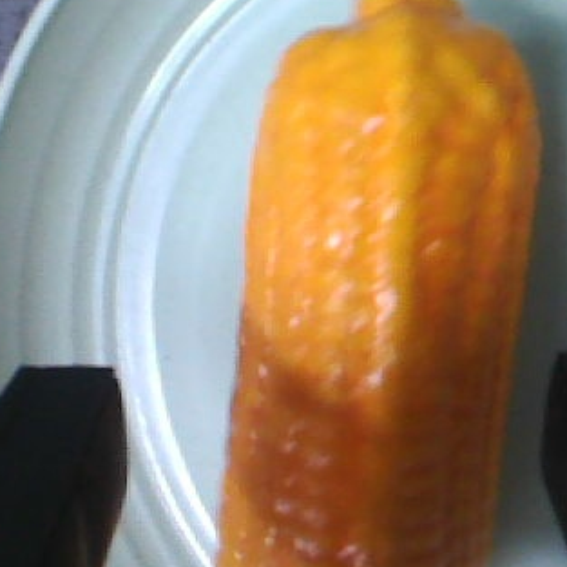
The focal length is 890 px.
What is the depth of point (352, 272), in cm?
12.9
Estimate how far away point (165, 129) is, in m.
0.187
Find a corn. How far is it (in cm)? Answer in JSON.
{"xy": [397, 154], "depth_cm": 12.6}
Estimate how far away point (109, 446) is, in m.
0.102
